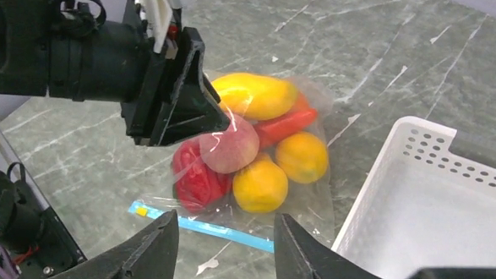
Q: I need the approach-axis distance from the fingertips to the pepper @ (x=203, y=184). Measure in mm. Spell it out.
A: two hundred six millimetres
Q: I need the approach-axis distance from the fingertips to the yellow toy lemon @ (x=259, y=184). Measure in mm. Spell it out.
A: one hundred ninety-seven millimetres
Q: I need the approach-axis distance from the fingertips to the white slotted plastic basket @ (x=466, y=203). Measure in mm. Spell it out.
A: one hundred eighty-four millimetres
